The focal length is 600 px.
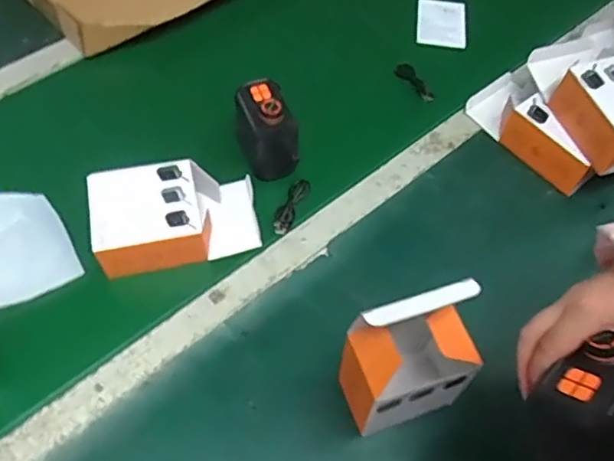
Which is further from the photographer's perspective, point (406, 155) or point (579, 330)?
point (406, 155)

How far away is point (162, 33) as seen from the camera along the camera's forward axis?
2.564 feet

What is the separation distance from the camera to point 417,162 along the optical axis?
2.431 ft

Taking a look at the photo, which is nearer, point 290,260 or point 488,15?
point 290,260

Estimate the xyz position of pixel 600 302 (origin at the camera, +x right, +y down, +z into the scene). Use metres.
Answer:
(0.194, 0.047, 0.394)

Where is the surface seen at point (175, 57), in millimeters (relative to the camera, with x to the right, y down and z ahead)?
(-175, -230, 793)

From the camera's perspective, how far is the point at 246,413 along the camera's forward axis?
0.574 metres

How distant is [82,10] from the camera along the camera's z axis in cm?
99.7

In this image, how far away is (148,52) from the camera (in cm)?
78.8

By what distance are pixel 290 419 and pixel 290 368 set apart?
50 mm

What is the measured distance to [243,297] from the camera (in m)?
0.641

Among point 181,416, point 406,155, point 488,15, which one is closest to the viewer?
point 181,416

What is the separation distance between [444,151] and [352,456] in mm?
388

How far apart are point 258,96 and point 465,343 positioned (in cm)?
36.3

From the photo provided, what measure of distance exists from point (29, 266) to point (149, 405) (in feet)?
0.671

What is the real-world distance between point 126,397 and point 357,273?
0.268 meters

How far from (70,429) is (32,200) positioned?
24.4cm

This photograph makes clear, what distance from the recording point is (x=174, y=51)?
791 mm

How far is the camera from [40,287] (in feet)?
2.059

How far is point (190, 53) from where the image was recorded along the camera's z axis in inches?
31.31

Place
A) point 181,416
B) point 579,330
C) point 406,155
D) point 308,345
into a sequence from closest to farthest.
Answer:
point 579,330, point 181,416, point 308,345, point 406,155

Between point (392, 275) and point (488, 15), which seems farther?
point (488, 15)

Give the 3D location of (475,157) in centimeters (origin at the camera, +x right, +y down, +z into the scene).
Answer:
(20.6, -8.9, 73.0)
